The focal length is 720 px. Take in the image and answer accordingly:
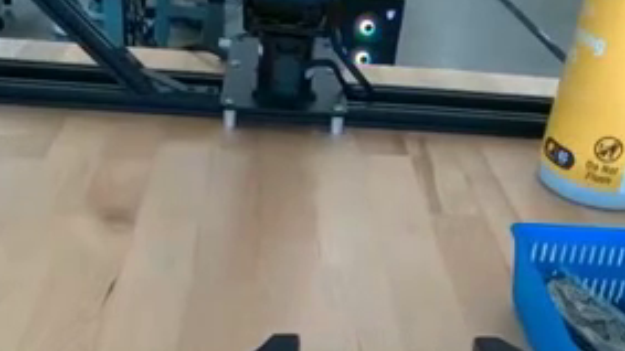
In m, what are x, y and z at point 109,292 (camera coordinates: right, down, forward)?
(-0.135, 0.078, 0.472)

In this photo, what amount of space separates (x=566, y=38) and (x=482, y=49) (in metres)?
0.513

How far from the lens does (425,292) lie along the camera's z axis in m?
0.502

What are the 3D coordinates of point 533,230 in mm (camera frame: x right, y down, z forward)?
(150, 38, 483)

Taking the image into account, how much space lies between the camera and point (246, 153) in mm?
672

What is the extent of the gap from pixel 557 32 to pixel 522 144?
326.9 cm

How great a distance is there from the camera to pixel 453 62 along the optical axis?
326.6cm

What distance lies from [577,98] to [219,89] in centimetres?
35.5

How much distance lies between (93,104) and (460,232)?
383mm

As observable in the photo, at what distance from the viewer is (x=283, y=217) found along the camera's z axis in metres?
0.577

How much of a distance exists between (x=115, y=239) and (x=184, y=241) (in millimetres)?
50

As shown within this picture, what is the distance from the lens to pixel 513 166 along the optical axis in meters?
0.695

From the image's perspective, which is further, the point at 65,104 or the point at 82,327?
the point at 65,104

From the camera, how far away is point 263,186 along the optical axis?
61.9 cm

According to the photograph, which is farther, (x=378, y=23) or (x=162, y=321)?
(x=378, y=23)

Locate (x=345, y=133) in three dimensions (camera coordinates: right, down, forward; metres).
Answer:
(0.034, -0.041, 0.730)

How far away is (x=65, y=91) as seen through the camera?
71.8 centimetres

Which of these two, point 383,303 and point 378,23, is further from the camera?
point 378,23

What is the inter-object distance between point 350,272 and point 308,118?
245 mm

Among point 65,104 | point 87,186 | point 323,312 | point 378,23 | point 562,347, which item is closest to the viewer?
point 562,347

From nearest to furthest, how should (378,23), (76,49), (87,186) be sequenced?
1. (87,186)
2. (76,49)
3. (378,23)

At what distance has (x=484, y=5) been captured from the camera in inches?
165.58

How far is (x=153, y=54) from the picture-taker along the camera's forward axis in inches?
33.37
